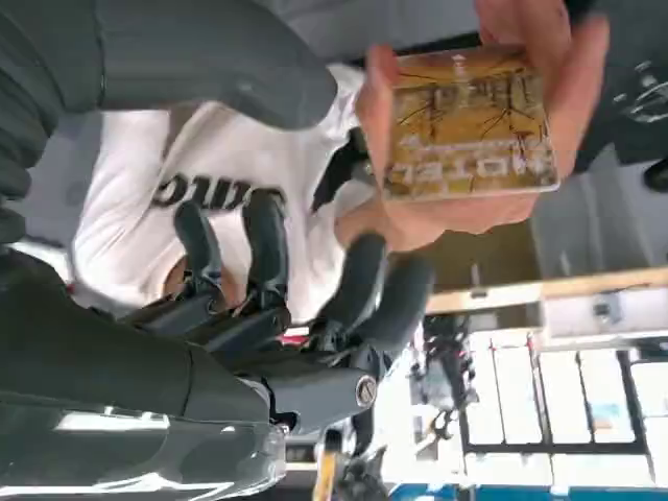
nearest pick (point (73, 161), point (91, 254)): Point (91, 254)
sensor-to-point (77, 177) distance: 1.5m
depth at point (90, 146): 1.5m
camera depth of point (571, 303): 2.5m
depth of point (446, 358): 4.2m
Euclidean distance point (90, 146) to point (119, 137): 1.0m
sensor-to-point (119, 137) distance: 0.7m
measured distance point (571, 303) to point (77, 177): 2.5m
